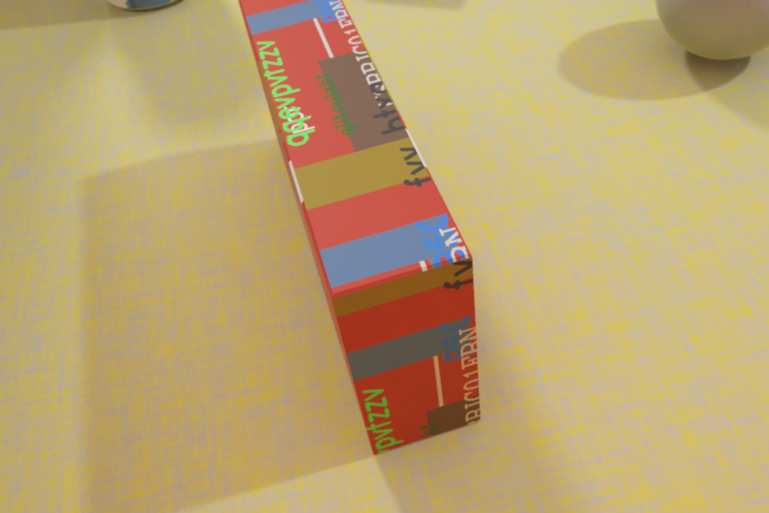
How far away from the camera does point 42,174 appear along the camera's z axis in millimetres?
373

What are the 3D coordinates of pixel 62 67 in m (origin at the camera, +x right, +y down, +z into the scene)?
(-0.185, -0.109, 0.438)

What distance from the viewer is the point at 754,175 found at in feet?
1.034

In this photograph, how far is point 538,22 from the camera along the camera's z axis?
1.347 ft

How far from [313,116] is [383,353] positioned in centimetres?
7.9

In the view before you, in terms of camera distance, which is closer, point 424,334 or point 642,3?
point 424,334

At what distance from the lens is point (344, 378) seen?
27.2 centimetres

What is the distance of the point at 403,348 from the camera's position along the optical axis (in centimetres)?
21.2

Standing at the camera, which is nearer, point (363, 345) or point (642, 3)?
point (363, 345)

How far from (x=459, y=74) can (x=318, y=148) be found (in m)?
0.180

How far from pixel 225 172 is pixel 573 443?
0.664 ft

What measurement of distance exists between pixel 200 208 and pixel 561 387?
178 mm

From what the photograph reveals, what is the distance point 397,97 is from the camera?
0.380 m

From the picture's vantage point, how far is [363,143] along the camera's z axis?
22.7 cm

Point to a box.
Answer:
(370,224)

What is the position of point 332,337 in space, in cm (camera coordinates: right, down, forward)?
(-1.9, 3.0, 28.5)

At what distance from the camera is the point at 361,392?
8.74 inches

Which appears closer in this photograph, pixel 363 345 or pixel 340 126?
pixel 363 345
